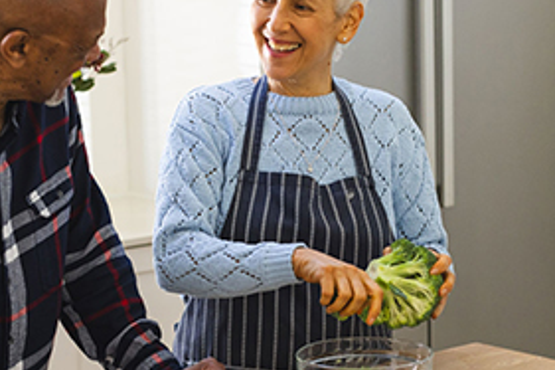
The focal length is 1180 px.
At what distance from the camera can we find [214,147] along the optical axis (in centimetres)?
221

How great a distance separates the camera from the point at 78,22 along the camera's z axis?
5.34 ft

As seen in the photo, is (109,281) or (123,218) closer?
(109,281)

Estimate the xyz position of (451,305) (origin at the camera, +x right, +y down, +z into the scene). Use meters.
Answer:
(0.53, 0.37, 3.65)

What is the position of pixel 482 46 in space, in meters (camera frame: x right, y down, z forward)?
(0.62, -0.42, 3.66)

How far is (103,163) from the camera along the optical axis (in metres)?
3.94

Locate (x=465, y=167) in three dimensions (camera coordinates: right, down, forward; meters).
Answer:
(0.57, -0.05, 3.65)

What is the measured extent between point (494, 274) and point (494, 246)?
9 centimetres

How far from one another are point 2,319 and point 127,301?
0.91 feet

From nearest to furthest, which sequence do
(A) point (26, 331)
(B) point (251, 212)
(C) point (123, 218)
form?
1. (A) point (26, 331)
2. (B) point (251, 212)
3. (C) point (123, 218)

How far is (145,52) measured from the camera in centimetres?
384

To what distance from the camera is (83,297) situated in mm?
2013

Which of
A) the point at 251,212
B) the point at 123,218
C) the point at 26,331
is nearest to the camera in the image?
the point at 26,331

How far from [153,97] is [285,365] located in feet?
5.90

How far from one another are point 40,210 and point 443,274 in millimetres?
738

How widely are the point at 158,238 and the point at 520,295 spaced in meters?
1.99

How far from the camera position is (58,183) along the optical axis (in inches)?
74.4

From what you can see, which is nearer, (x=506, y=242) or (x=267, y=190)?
(x=267, y=190)

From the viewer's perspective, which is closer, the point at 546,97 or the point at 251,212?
the point at 251,212

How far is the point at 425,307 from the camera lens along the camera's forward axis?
6.67 ft

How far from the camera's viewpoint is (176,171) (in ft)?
7.08

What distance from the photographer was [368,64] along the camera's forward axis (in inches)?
134

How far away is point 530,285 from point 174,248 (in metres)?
2.02
